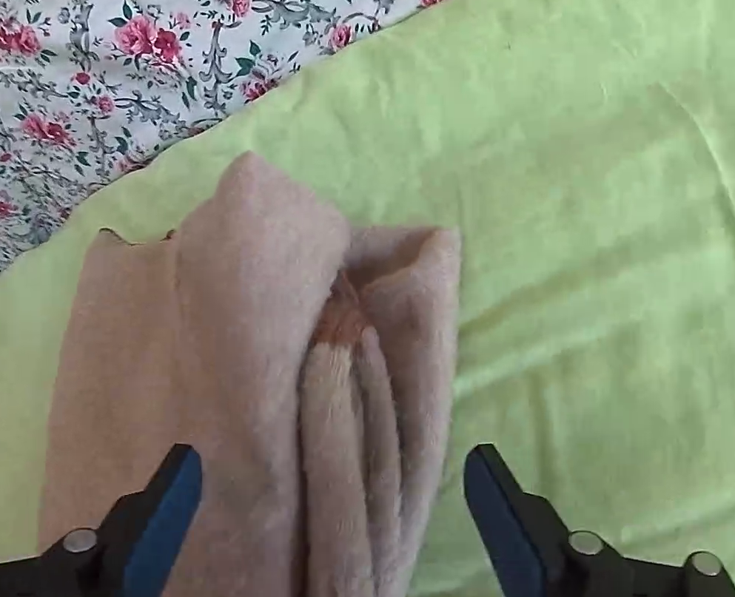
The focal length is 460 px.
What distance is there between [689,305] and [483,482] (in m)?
0.10

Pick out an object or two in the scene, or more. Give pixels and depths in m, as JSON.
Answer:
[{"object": "light green bed cover", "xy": [668, 287], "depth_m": 0.134}]

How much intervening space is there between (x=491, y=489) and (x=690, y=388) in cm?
8.4

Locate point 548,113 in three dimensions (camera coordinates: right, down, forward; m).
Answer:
(0.081, -0.083, 0.182)

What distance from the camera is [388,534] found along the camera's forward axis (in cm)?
12.6

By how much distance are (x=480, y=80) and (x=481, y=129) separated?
0.03 meters

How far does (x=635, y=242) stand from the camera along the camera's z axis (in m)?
0.15

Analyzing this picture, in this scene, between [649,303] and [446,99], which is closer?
[649,303]

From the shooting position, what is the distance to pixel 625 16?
0.17 metres

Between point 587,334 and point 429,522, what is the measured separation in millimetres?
86

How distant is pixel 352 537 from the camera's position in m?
0.12

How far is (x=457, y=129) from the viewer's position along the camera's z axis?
0.20 meters

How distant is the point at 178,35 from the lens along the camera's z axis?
0.26 metres

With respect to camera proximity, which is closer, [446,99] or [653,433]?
[653,433]

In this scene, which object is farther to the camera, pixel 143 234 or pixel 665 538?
pixel 143 234

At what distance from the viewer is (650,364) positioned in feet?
0.42

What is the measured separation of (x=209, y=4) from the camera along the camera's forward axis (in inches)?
9.54

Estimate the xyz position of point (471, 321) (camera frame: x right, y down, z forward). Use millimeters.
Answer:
(39, 8, 169)
